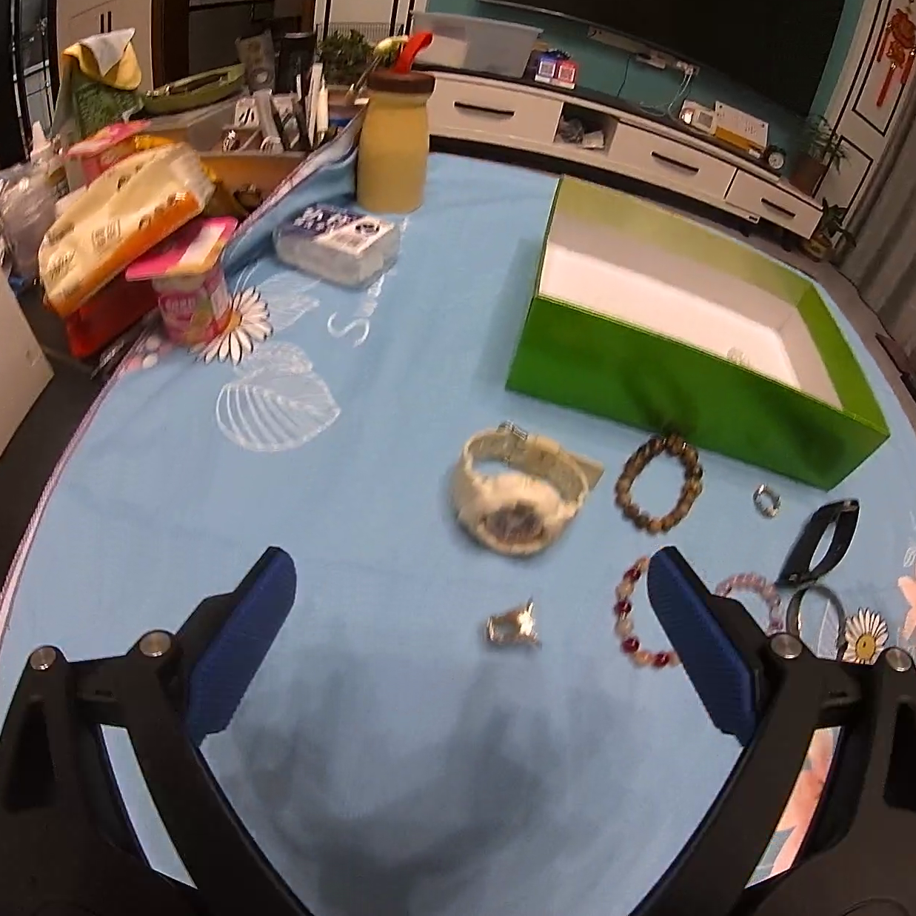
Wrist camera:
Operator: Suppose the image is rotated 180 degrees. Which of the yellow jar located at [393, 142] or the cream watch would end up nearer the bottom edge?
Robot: the yellow jar
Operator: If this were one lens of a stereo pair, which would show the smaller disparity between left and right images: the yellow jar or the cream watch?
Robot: the yellow jar
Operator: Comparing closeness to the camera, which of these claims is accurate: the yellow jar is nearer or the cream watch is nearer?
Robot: the cream watch is nearer
